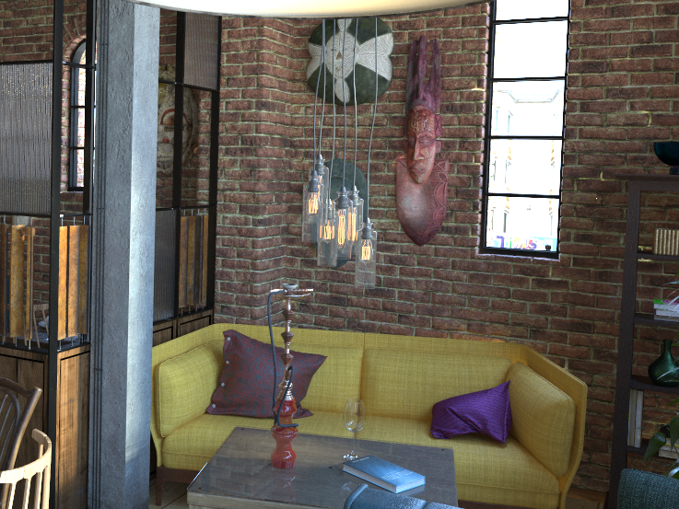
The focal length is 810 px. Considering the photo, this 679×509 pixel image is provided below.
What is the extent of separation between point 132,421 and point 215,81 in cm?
198

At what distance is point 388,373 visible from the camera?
434cm

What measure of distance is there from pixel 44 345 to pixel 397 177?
6.91 feet

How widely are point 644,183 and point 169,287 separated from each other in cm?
236

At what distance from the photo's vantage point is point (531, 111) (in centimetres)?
446

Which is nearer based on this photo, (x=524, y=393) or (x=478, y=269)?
(x=524, y=393)

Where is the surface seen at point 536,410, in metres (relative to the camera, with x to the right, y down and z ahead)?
(0.87, 0.69, 3.82)

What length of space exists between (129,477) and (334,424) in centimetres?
105

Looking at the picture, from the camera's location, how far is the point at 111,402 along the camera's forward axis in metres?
3.62

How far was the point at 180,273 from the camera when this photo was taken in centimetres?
439

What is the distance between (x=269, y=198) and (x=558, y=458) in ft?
6.61

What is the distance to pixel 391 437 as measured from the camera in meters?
3.96

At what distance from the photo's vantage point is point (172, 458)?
3.90 meters

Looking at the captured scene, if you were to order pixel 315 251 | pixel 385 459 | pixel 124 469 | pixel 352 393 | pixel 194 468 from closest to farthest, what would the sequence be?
1. pixel 385 459
2. pixel 124 469
3. pixel 194 468
4. pixel 352 393
5. pixel 315 251

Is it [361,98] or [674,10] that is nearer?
[674,10]

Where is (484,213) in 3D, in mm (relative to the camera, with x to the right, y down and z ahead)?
(778, -230, 4557)

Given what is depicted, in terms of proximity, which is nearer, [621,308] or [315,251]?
[621,308]

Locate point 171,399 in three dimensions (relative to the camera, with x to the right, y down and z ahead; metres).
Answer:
(-0.80, 0.70, 3.88)

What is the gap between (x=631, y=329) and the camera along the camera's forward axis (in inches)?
155

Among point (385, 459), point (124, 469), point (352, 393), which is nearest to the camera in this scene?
point (385, 459)

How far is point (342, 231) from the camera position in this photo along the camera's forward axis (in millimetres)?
3020

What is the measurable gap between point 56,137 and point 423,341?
224 cm

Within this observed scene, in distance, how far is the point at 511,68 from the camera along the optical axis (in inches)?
176
